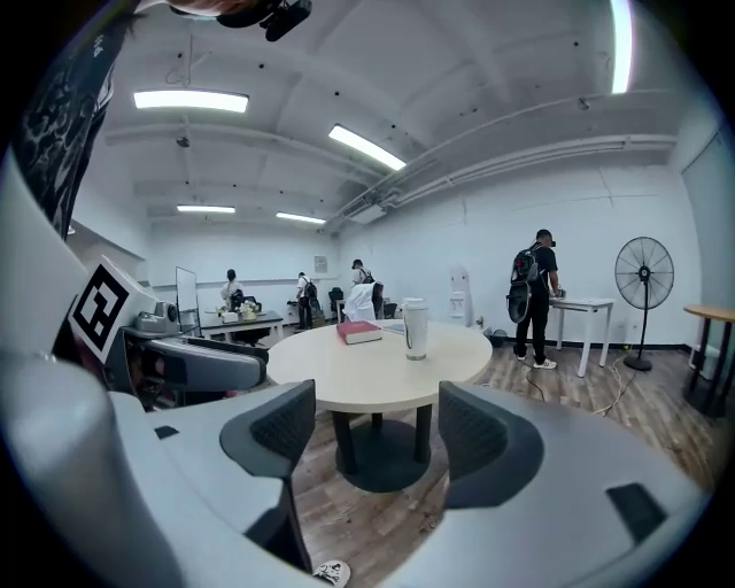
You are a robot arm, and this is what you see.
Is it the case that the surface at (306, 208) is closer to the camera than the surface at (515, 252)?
Nope
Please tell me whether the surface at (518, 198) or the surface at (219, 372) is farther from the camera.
Ranking the surface at (518, 198) and the surface at (219, 372) by depth, the farther comes out as the surface at (518, 198).
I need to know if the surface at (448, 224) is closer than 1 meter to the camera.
Nope
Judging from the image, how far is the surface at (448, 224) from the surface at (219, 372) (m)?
The surface at (448, 224) and the surface at (219, 372) are 3.8 meters apart.
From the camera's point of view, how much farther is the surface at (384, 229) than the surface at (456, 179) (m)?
The offset in depth of the surface at (384, 229) relative to the surface at (456, 179) is 2.0 meters.
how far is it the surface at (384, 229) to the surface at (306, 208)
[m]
A string stretched from the surface at (384, 229) to the surface at (306, 208) would measure 2.2 meters.
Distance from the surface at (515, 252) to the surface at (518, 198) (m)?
The surface at (518, 198) and the surface at (515, 252) are 0.9 meters apart.
